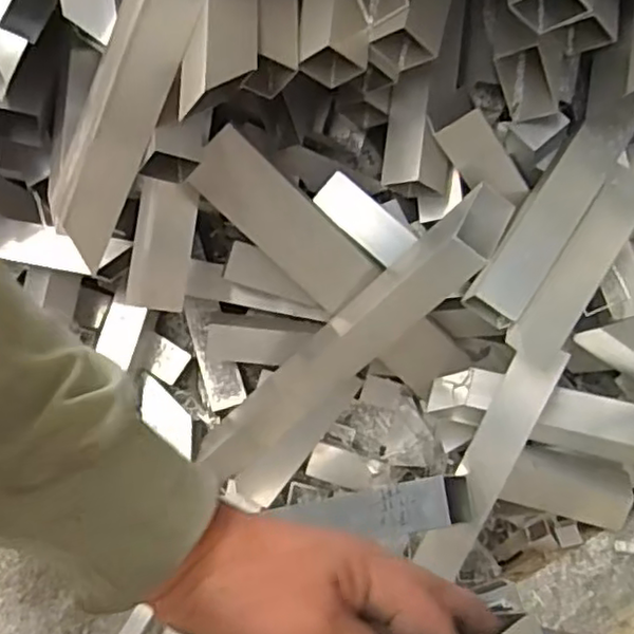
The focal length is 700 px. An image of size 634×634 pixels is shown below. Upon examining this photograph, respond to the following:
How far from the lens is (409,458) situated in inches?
36.82

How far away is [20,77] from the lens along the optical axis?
71.9cm

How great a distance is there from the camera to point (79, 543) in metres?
0.272

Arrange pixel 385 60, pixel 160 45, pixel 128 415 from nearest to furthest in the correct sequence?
pixel 128 415 < pixel 160 45 < pixel 385 60

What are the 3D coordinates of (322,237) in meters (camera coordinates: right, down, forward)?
(0.007, -0.093, 0.814)

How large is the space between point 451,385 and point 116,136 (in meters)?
0.481

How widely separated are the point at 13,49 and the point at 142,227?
0.773ft

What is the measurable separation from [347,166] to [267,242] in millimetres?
228

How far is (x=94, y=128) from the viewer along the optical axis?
0.648 metres

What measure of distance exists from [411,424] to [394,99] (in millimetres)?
435

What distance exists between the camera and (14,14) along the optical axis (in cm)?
68.8

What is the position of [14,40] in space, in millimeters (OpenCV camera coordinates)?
(-299, -273, 692)

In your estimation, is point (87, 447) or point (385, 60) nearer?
point (87, 447)

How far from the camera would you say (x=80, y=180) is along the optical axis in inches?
26.11

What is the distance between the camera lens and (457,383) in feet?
2.809

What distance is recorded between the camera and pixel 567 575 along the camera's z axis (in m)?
0.792

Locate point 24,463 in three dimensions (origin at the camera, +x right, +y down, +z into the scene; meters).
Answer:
(-0.106, 0.053, 0.256)

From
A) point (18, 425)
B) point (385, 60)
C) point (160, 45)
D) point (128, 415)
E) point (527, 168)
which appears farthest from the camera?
point (527, 168)

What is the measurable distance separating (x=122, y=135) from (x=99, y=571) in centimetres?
47.1

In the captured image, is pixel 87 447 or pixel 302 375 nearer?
pixel 87 447

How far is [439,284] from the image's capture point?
74.7 cm

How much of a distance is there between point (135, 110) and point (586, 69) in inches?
18.02

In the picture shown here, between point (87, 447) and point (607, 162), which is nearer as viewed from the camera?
point (87, 447)
